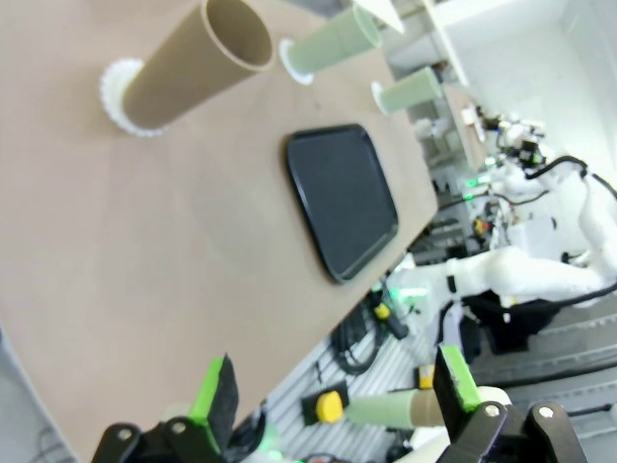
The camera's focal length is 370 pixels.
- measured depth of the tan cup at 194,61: 272 millimeters
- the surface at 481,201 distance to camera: 2839 millimeters
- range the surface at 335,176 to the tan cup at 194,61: 428 millimeters
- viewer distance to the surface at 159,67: 294 millimeters
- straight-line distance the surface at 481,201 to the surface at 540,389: 1764 millimeters
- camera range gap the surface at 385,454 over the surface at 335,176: 226 millimeters
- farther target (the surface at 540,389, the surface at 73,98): the surface at 540,389
